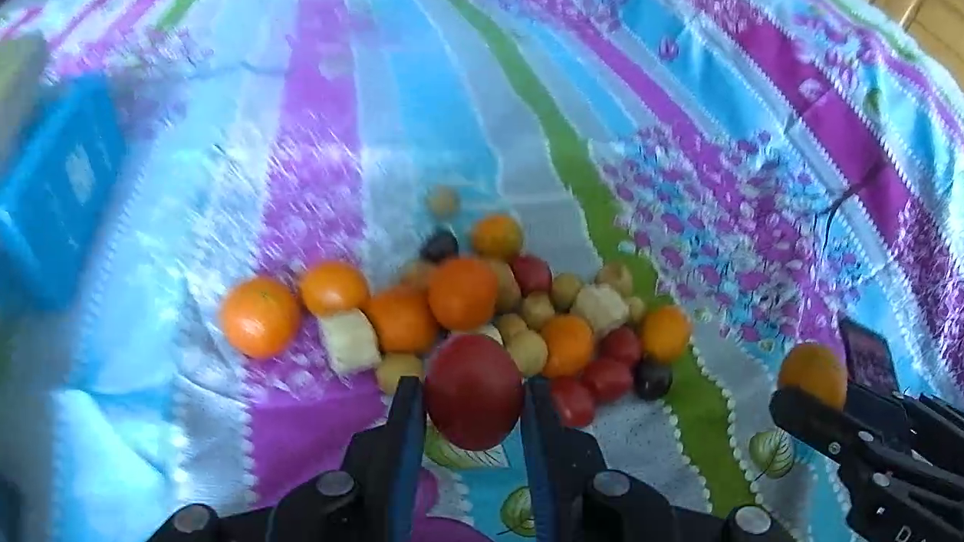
Which of these is closer to the viewer: the bed located at x=743, y=117 or the red tomato located at x=475, y=391?
=> red tomato
Looking at the picture, what's the actual width of the red tomato located at x=475, y=391, in centimetres? Just the number.
=> 2.4
need distance the red tomato located at x=475, y=391 to the bed located at x=743, y=117
[centimetres] Just the number.
=> 60.9
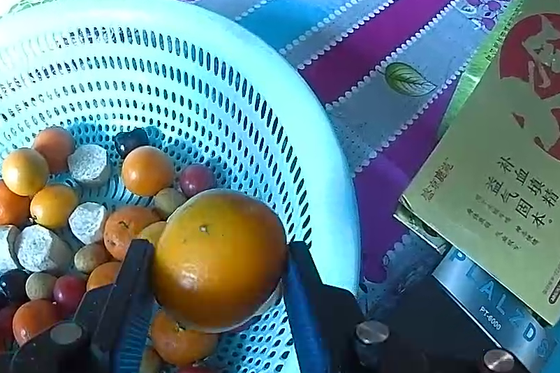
Which of these is closer to the viewer: the large orange located at x=219, y=259 or the red circle located at x=549, y=133?
=> large orange
Looking at the picture, what's the actual width of the large orange located at x=219, y=259, in centimetres? Just the number.
=> 3.4
need distance the large orange located at x=219, y=259 to the light blue perforated basket located at x=221, y=70
[centimetres] Just the number.
=> 18.4
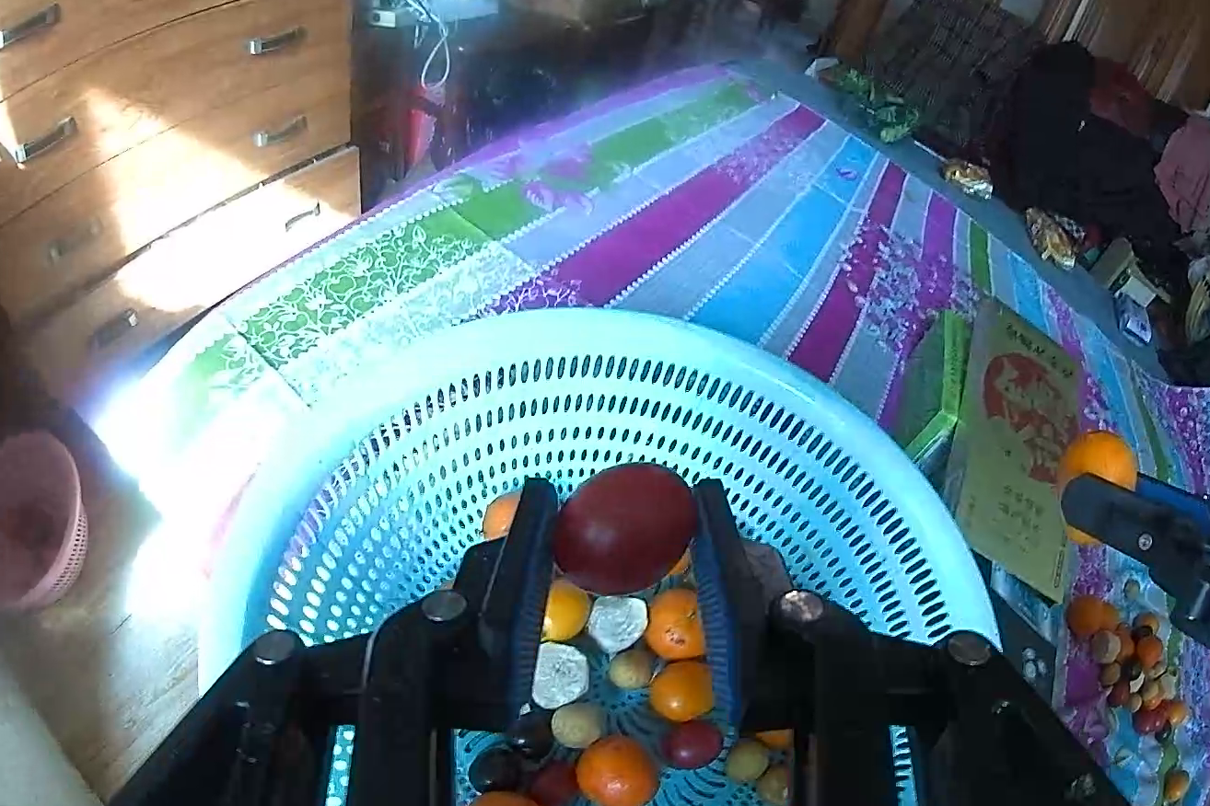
Looking at the picture, what's the actual width of the dark red plum located at x=625, y=527, in centimetres? Just the number.
=> 2.6
